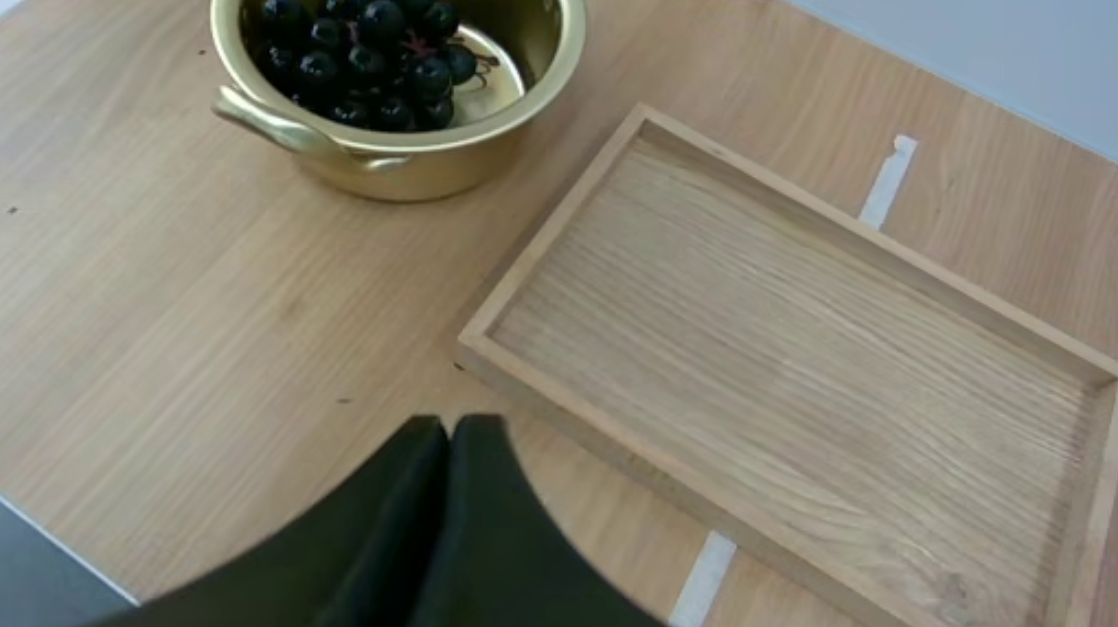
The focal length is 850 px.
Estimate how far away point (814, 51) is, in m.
0.499
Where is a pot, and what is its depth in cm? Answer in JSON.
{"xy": [393, 158], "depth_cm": 34.9}
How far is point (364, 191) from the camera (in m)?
0.394
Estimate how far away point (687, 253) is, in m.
0.403
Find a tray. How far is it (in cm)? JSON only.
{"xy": [788, 345], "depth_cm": 38.3}
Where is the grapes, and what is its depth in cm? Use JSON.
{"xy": [371, 51], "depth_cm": 38.2}
